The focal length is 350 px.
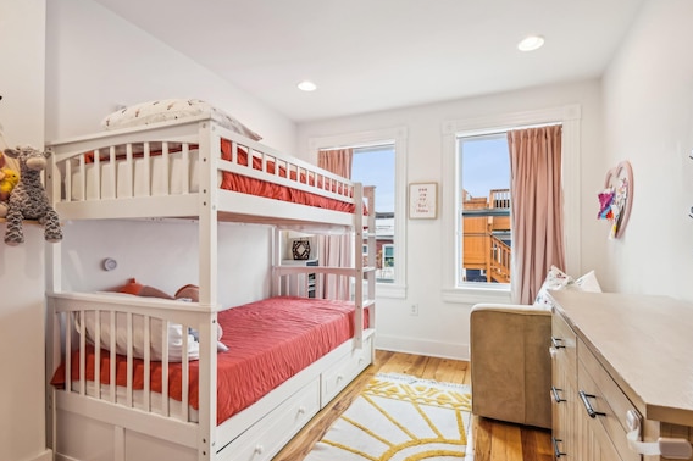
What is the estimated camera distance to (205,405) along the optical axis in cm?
142

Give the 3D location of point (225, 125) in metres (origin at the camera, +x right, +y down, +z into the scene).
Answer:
(-0.55, -0.48, 1.61)

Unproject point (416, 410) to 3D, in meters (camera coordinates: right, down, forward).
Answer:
(0.47, 1.20, 2.34)

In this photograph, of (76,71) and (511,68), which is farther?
(511,68)

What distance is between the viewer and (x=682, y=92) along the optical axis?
5.19 feet

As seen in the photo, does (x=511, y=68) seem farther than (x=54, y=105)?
Yes

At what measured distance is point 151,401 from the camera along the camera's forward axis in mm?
1555

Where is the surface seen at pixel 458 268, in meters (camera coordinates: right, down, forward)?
(1.11, 0.38, 3.48)

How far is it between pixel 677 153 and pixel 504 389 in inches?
60.9

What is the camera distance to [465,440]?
200 centimetres

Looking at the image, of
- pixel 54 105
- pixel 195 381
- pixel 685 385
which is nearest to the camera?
pixel 685 385

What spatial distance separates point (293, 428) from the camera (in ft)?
6.67

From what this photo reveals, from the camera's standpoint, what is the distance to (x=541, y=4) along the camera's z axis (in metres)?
2.02

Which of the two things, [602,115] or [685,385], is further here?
[602,115]

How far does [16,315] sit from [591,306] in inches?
97.5

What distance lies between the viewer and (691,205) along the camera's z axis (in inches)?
59.0

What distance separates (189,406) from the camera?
148 centimetres

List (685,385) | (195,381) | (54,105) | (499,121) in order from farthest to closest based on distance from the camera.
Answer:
(499,121)
(54,105)
(195,381)
(685,385)

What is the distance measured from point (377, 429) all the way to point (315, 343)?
2.08 feet

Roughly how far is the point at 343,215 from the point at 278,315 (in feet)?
3.01

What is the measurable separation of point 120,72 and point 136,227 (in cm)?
96

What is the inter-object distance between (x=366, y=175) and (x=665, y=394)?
3507 millimetres

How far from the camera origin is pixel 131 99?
226 centimetres
